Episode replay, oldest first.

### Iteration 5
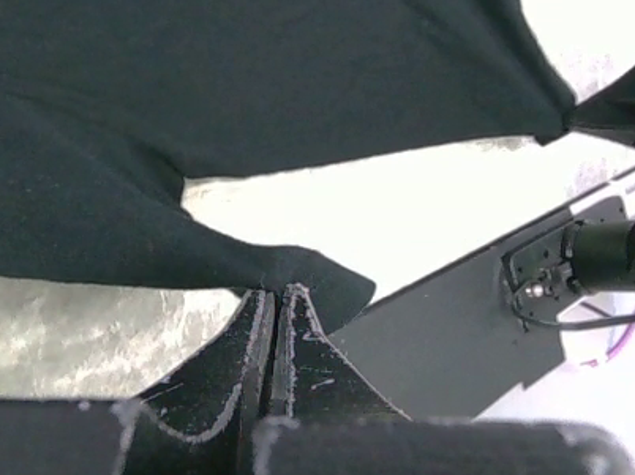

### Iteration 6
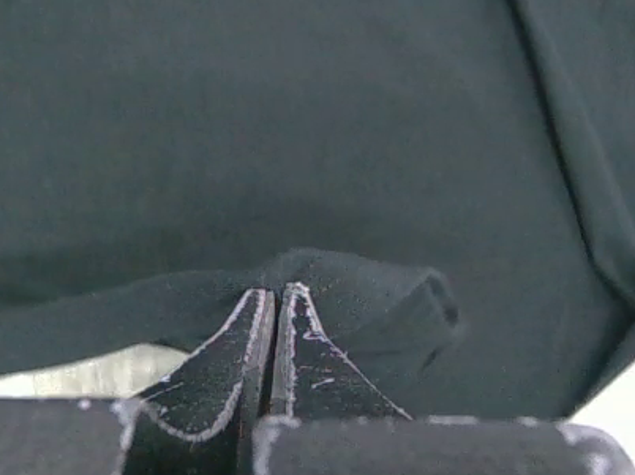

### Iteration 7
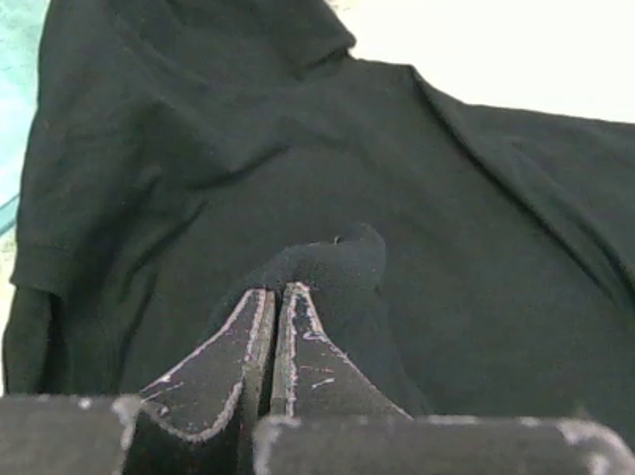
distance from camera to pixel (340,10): 50 cm
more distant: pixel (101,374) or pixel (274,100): Pixel (274,100)
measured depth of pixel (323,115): 45 cm
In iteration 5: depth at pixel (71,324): 31 cm
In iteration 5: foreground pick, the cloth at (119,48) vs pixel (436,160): The cloth at (119,48)
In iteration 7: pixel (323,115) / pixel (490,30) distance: 19 cm
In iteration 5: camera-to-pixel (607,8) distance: 65 cm
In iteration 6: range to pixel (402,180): 43 cm
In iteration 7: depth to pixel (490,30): 54 cm
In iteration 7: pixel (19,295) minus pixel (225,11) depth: -14 cm
